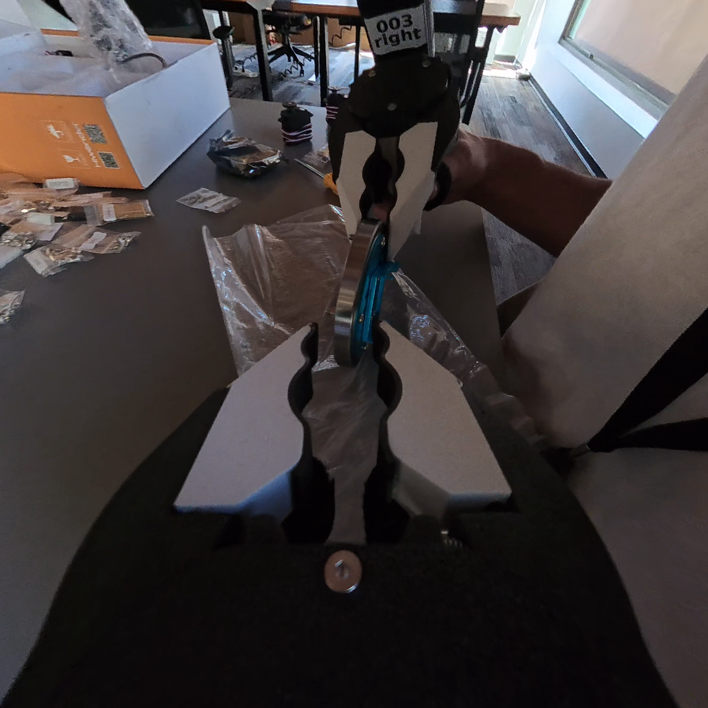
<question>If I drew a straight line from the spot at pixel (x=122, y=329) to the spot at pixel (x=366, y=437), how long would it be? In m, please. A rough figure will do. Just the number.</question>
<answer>0.20</answer>
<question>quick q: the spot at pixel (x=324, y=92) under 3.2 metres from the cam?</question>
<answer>yep</answer>
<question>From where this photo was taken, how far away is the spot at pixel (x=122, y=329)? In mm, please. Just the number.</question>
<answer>238</answer>
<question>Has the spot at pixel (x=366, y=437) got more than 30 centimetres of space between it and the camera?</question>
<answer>nope</answer>
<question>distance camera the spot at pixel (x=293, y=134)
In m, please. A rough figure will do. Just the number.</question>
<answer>0.46</answer>
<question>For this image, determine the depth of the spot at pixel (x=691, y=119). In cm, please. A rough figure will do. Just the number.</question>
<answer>15</answer>
